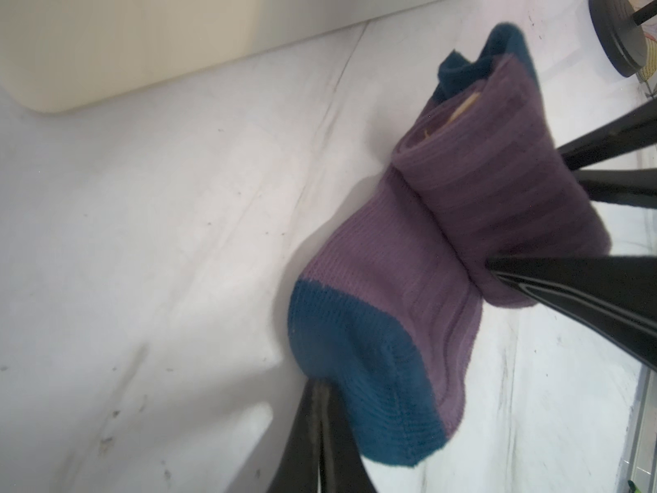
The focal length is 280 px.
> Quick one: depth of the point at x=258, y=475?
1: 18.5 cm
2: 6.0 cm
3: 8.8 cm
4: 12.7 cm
3
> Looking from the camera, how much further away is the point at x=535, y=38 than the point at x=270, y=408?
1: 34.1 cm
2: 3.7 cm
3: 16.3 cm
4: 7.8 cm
3
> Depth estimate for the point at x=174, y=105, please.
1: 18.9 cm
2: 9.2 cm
2
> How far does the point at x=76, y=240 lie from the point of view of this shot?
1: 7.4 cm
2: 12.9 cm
1
